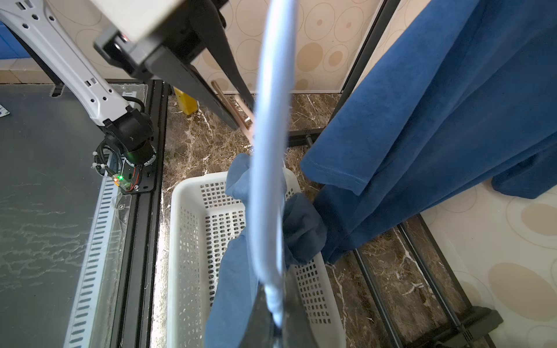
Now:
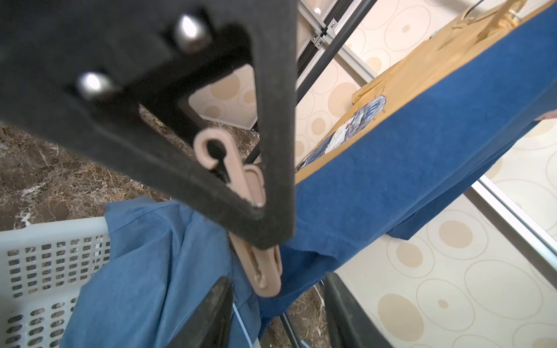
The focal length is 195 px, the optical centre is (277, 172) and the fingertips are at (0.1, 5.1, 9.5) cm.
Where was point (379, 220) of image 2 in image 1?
[369, 160]
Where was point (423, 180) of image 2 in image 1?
[390, 127]
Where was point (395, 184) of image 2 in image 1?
[371, 132]
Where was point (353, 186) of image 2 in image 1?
[343, 137]
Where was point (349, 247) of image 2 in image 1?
[358, 182]
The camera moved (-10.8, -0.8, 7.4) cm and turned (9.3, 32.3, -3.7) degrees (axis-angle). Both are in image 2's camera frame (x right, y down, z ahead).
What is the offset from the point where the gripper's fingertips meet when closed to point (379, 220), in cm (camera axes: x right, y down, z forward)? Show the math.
Same point in image 1: (369, 160)
Lens distortion: small
Without the rotation = (369, 160) rotated by (-9.3, -32.3, 3.7) degrees = (252, 194)
Shift in x = 252 - 379 = -127 px
Pixels from centre = 252 - 277 = -25 px
Depth = (focal length * move right - pixels from centre * move ahead) / shift = (195 * (-10.8) - (-25) * 7.4) / (-127) = (-2106 - (-185)) / (-127) = -1921 / (-127) = 15.1 cm
Right of the camera: about 7.9 cm
Down from the camera: about 3.4 cm
Offset = (right, down, depth) - fingertips = (7.9, 3.4, 15.1) - (0.1, 5.1, 9.5) = (7.8, -1.7, 5.6) cm
If I closed now, would that point be between the fingertips? no
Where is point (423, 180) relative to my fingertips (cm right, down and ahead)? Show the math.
Same point in image 1: (390, 127)
Lens distortion: small
Without the rotation = (390, 127) rotated by (-9.3, -32.3, 3.7) degrees = (270, 167)
Shift in x = 270 - 423 = -153 px
Pixels from centre = 270 - 277 = -7 px
Depth = (focal length * move right - pixels from centre * move ahead) / shift = (195 * (-10.8) - (-7) * 7.4) / (-153) = (-2106 - (-51.8)) / (-153) = -2054.2 / (-153) = 13.4 cm
Right of the camera = (x - centre x) * depth / focal length = (423 - 277) * 13.4 / 195 = 10.0 cm
Down from the camera = (y - centre y) * depth / focal length = (180 - 172) * 13.4 / 195 = 0.5 cm
Offset = (right, down, depth) - fingertips = (10.0, 0.5, 13.4) - (0.1, 5.1, 9.5) = (9.9, -4.6, 3.9) cm
If I closed now, would that point be between the fingertips? no
